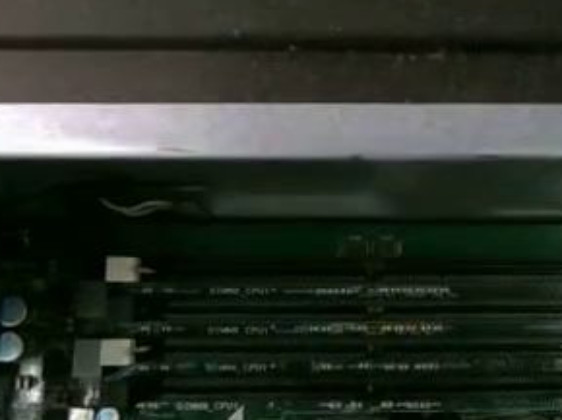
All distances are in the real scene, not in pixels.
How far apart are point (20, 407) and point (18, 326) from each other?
21 millimetres

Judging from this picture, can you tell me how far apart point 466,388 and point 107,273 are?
0.098 meters

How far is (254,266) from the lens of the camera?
21.6cm

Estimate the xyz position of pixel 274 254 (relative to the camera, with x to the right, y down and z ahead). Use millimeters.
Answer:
(-1, 12, 216)

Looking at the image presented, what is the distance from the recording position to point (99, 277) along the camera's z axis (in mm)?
219

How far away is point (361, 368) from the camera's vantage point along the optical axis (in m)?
0.210

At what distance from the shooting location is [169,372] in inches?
8.38

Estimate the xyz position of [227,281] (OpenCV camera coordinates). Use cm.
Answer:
(-1.4, 1.9, 21.5)

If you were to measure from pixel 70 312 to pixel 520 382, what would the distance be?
123 millimetres

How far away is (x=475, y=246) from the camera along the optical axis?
212 mm

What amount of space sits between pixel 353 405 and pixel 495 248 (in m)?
0.057

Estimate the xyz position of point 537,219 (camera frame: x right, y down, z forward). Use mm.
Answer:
(71, 3, 207)

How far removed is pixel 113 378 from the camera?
0.654ft

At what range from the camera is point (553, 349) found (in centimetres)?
20.6

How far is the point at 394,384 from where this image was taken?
20.9 centimetres

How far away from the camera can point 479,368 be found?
0.680 feet

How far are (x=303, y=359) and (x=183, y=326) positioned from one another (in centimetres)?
3.3
